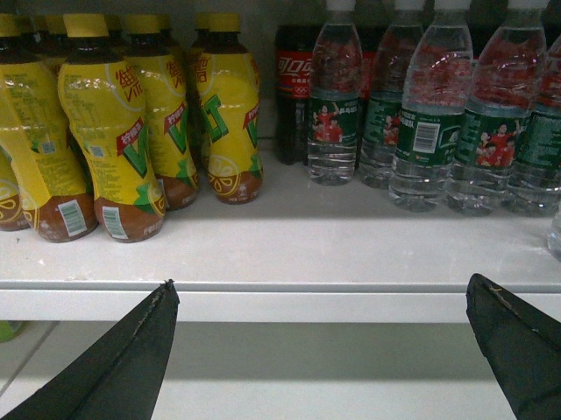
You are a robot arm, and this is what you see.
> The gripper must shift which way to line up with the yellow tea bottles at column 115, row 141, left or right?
Left.
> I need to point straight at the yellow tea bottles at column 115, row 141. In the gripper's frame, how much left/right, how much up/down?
Left by 15.7 centimeters, down by 2.7 centimeters.
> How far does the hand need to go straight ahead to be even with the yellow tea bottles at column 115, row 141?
22.4 centimeters.
